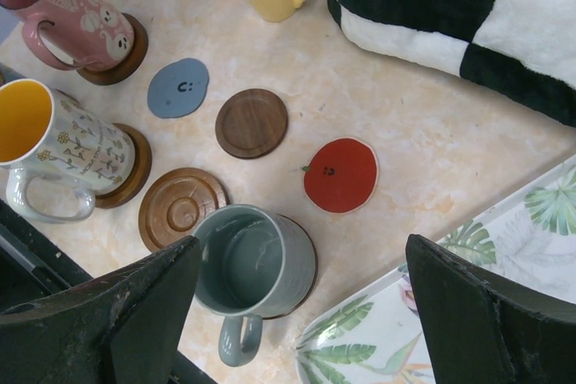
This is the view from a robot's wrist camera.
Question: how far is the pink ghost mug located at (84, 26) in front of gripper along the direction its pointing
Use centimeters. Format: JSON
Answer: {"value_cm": 32.1}

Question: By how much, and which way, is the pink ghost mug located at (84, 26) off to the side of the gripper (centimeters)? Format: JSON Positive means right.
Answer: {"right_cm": -25.7}

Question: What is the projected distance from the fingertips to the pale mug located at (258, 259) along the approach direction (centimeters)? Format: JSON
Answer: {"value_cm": 10.4}

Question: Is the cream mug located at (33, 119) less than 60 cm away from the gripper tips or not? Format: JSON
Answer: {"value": true}

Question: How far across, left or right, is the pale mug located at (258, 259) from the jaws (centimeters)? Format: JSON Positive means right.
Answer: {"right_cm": -5.3}

